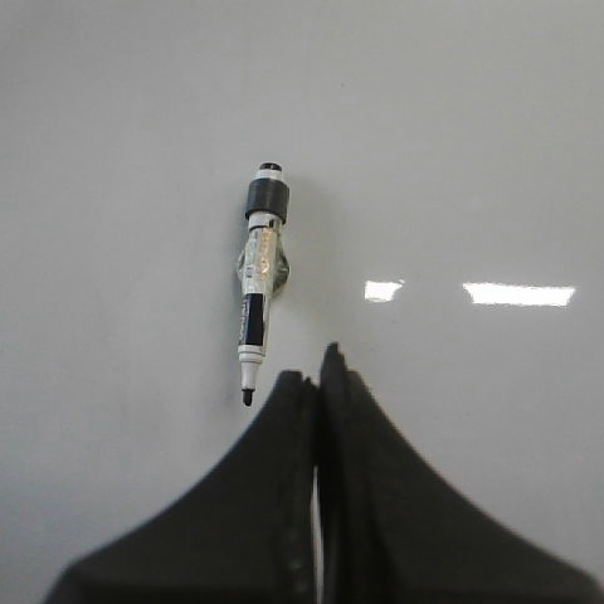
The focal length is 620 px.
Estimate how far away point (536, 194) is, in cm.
36.9
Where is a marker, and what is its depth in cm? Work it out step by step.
Pixel: (263, 264)
Edges: (262, 362), (265, 164)
Apparent size = √((265 - 262)² + (362 - 164)²) = 198 px
Physical size ≈ 11.4 cm
Distance = focal length · physical size / apparent size = 620 · 11.4 / 198 = 35.7 cm
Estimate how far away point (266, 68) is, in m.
0.381
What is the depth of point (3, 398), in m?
0.358
